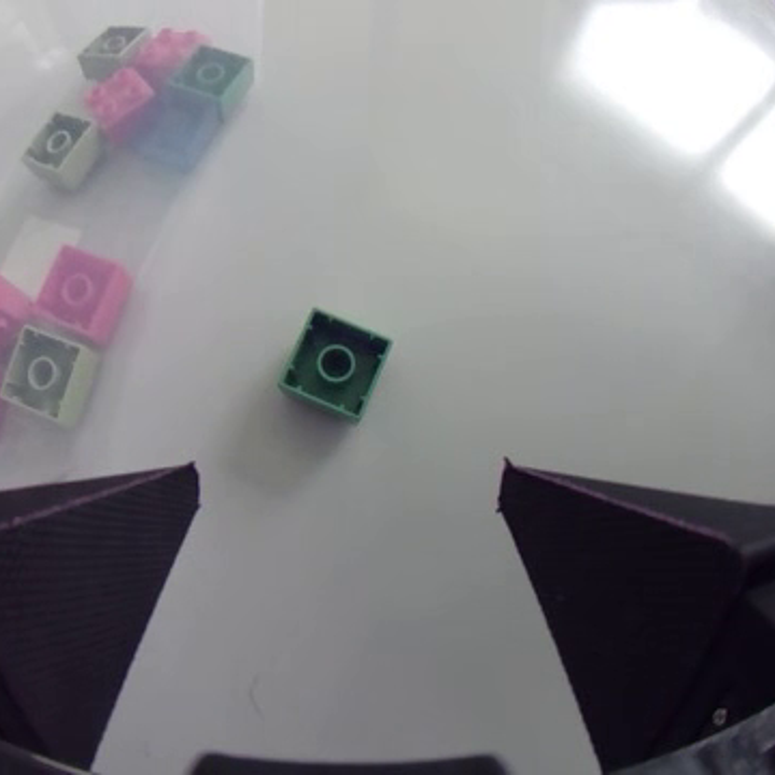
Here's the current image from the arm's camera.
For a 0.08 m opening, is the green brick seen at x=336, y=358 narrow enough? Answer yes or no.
yes

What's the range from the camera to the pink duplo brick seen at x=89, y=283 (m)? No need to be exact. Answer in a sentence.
The range from the camera to the pink duplo brick seen at x=89, y=283 is 0.17 m.

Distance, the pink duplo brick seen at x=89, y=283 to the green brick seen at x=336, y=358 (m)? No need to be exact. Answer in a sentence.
Going straight from the pink duplo brick seen at x=89, y=283 to the green brick seen at x=336, y=358 covers 0.10 m.

